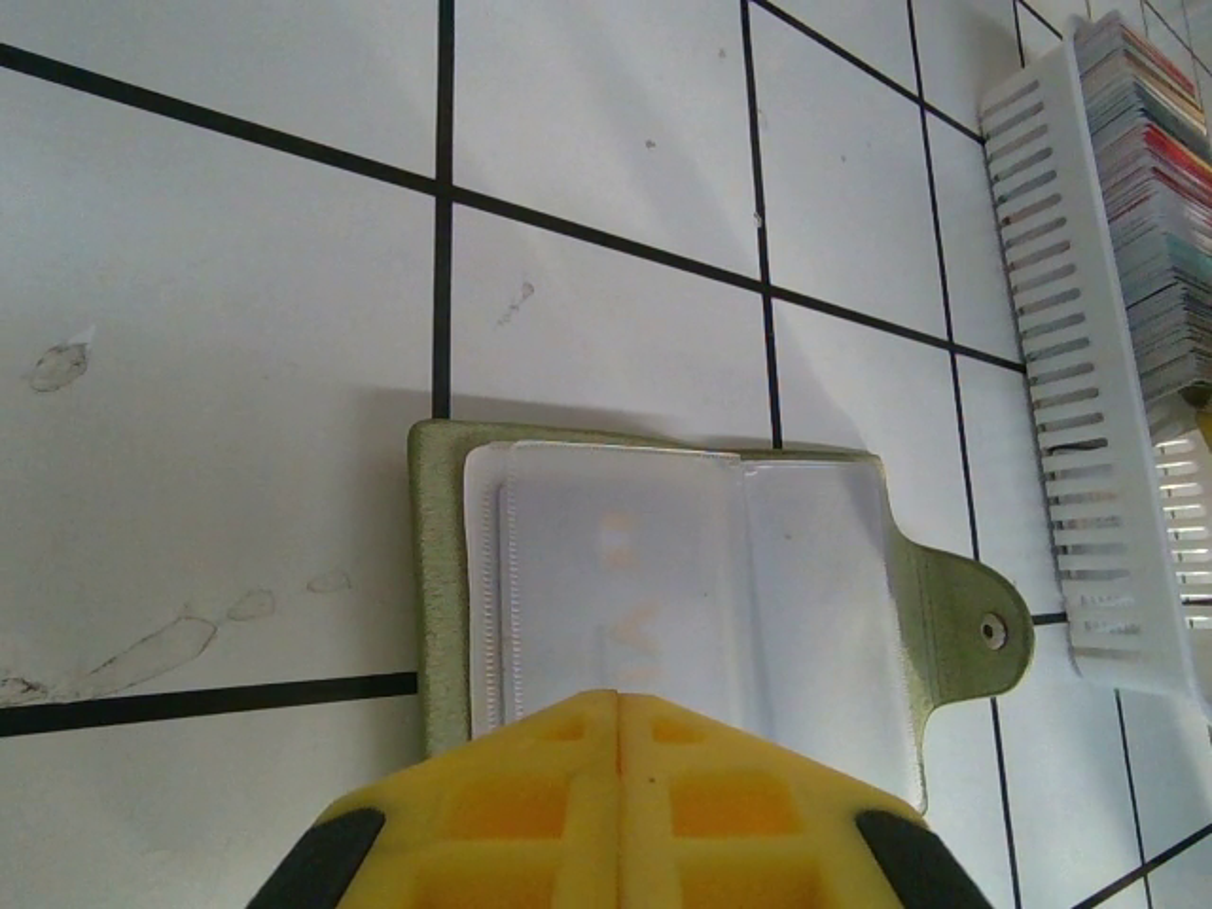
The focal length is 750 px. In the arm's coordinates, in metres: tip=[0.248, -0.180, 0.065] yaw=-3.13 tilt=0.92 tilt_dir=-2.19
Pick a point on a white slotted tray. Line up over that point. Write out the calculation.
White slotted tray: at (1118, 544)
Where the gripper would land: (448, 704)
Gap right in the image ~ 0.241 m
Gap up in the image ~ 0.043 m
Image right, in the arm's axes = (cos(yaw), sin(yaw)) = (cos(-3.13), sin(-3.13)) = (-1.000, -0.012)
Image up, in the arm's axes = (-sin(yaw), cos(yaw)) = (0.012, -1.000)
Move = gap right * image right + gap up * image up = 0.241 * (-1.000, -0.012) + 0.043 * (0.012, -1.000) = (-0.240, -0.046) m
Target = tip + move = (0.248, -0.180) + (-0.240, -0.046) = (0.008, -0.226) m
Distance to move = sqrt((-0.240)**2 + (-0.046)**2) = 0.244 m
Lined up before moving (within 0.02 m)? 0.244 >= 0.02, so no
